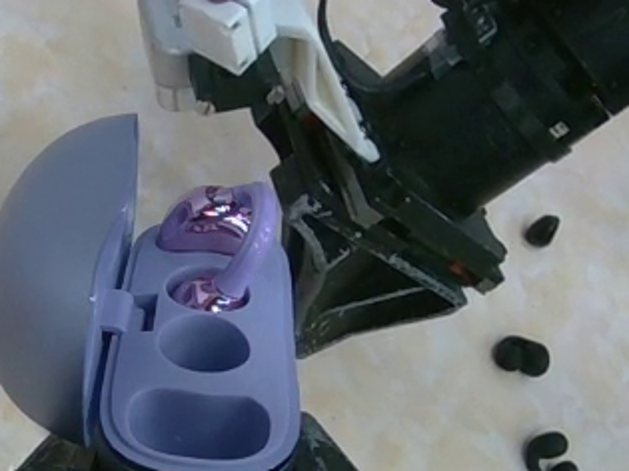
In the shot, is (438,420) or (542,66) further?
(438,420)

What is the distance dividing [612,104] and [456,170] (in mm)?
48

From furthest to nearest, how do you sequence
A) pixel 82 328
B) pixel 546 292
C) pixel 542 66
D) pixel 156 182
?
pixel 546 292
pixel 156 182
pixel 542 66
pixel 82 328

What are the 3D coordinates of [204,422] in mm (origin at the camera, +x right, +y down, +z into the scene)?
(-15, 25, 113)

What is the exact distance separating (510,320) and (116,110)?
9.00 inches

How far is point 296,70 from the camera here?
25.1 cm

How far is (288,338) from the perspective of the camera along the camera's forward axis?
0.415ft

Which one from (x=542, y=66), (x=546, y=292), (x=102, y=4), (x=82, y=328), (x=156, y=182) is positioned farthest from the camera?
(x=546, y=292)

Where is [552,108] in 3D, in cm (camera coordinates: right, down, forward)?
(7.0, -3.7, 27.7)

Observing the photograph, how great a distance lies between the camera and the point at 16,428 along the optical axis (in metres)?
0.307

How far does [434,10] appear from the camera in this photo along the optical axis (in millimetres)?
573

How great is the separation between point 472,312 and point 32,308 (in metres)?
0.370

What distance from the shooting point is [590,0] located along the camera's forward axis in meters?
0.261

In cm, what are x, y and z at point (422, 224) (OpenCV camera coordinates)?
(3.3, -0.3, 28.6)

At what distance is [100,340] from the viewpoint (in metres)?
0.112

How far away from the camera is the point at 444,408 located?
16.37 inches

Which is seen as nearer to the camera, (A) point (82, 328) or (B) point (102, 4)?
(A) point (82, 328)

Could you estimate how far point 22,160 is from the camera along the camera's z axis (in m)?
0.367

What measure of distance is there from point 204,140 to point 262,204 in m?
0.291

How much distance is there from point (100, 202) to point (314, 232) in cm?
17.5

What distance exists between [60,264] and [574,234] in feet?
1.504

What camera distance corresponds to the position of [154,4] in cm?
24.1
